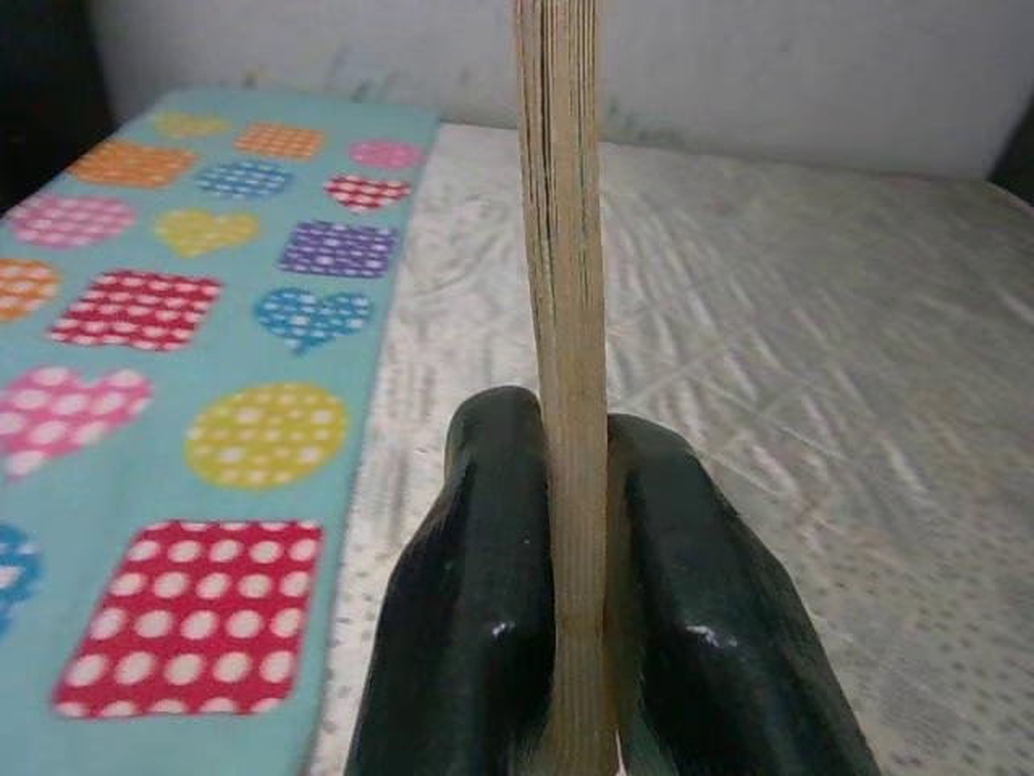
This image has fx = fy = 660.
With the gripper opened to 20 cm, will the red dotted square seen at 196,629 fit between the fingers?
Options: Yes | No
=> Yes
